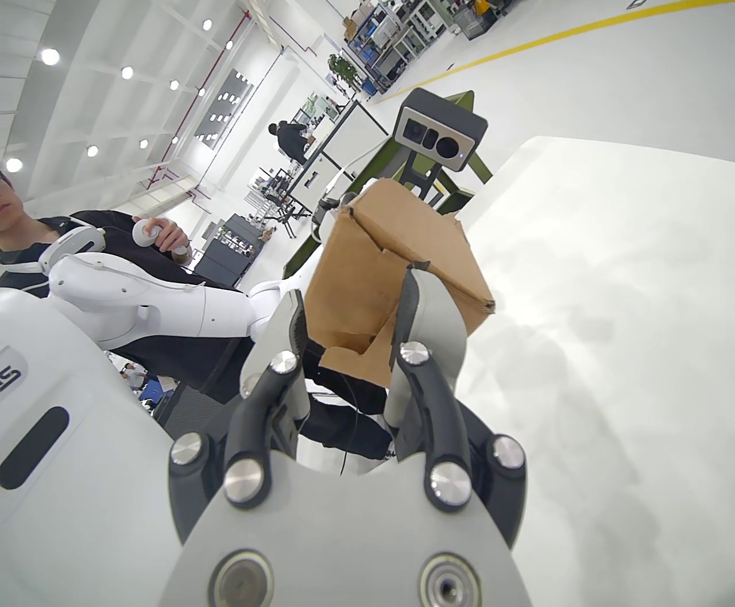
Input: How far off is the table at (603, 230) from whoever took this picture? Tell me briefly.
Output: Approximately 14.7 inches.
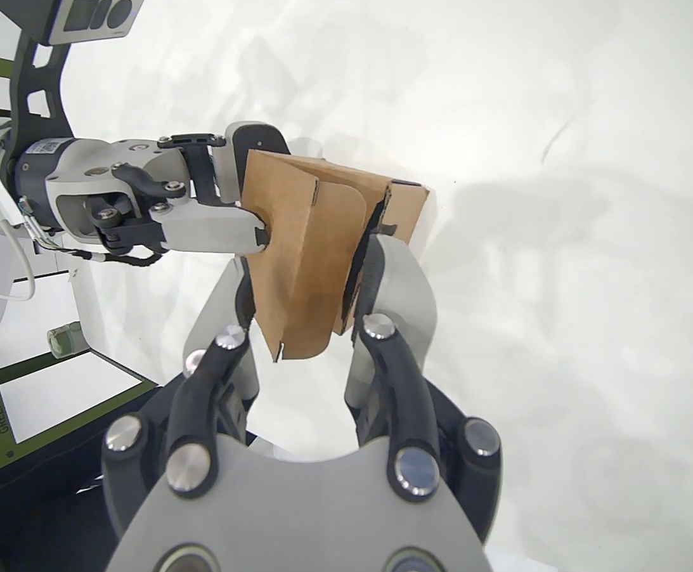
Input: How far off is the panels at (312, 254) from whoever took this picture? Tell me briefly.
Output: Approximately 5.2 inches.
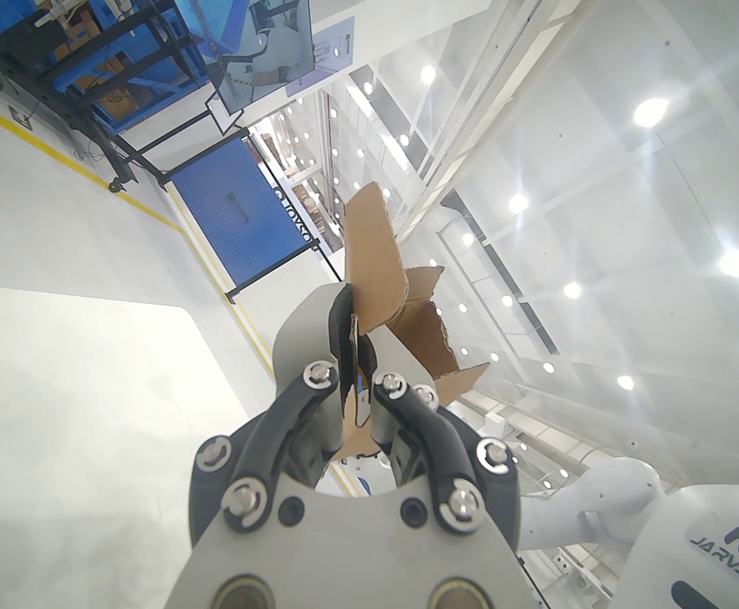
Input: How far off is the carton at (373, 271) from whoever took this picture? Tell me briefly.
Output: Approximately 4.8 inches.
